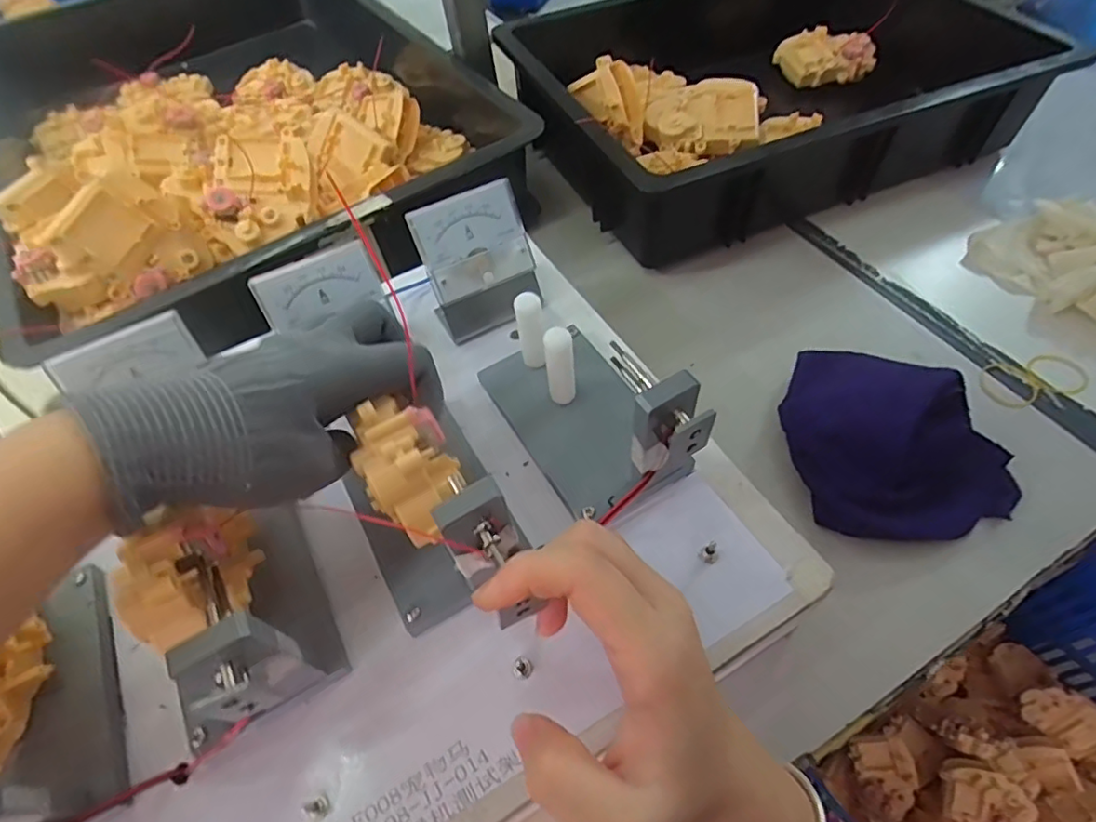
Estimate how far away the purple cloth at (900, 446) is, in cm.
37.2
